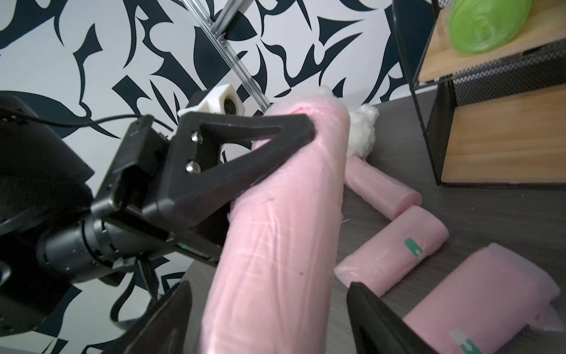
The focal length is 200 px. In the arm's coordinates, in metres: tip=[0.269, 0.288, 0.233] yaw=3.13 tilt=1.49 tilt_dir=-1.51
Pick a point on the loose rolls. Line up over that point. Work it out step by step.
Loose rolls: at (395, 245)
Where the gripper would land: (273, 291)
Gap right in the picture ~ 0.053 m
Gap up in the picture ~ 0.109 m
Picture right, in the arm's axes = (cos(yaw), sin(yaw)) = (cos(3.13), sin(3.13)) = (-1.000, 0.012)
Picture up, in the arm's axes = (-sin(yaw), cos(yaw)) = (-0.012, -1.000)
Move = gap right * picture right + gap up * picture up = 0.053 * (-1.000, 0.012) + 0.109 * (-0.012, -1.000) = (-0.054, -0.108) m
Target = tip + move = (0.269, 0.288) + (-0.054, -0.108) = (0.215, 0.180) m
Length of the move = sqrt((-0.054)**2 + (-0.108)**2) = 0.121 m
Lined up before moving (within 0.02 m)? 0.121 >= 0.02, so no
